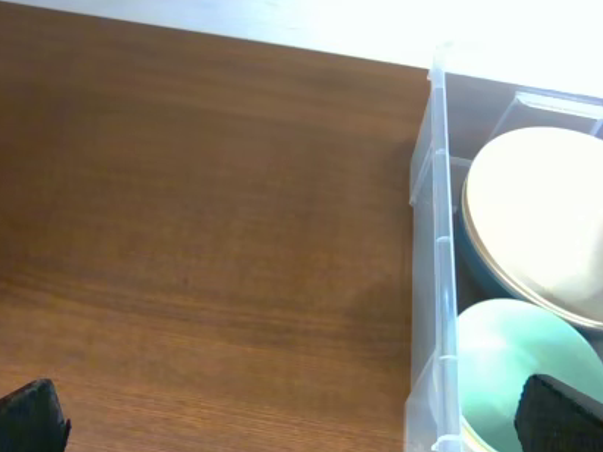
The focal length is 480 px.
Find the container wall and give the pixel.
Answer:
(430, 234)

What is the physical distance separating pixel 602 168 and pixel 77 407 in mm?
504

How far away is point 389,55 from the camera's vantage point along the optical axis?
639 mm

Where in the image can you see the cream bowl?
[581,232]

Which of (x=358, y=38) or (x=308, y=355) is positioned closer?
(x=308, y=355)

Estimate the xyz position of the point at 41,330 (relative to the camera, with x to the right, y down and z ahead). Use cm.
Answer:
(-20.9, 8.5, 37.8)

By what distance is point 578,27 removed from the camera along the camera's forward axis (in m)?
0.579

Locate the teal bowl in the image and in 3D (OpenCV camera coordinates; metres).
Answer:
(515, 373), at (0.170, 0.117, 0.377)

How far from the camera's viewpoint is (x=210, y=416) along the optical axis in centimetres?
35.3

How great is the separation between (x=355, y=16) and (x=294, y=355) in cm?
43.5

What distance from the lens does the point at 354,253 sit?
456mm

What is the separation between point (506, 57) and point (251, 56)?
0.319 meters

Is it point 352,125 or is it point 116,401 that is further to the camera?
point 352,125

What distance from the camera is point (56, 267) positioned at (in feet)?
1.353

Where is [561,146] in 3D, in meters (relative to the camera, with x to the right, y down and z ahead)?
(0.248, -0.076, 0.457)

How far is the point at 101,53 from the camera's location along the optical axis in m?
0.595

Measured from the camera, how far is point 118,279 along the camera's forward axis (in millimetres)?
412

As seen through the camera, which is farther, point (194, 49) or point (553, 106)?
point (194, 49)

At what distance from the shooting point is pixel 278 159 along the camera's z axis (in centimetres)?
51.8

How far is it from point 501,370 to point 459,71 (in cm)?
27.4
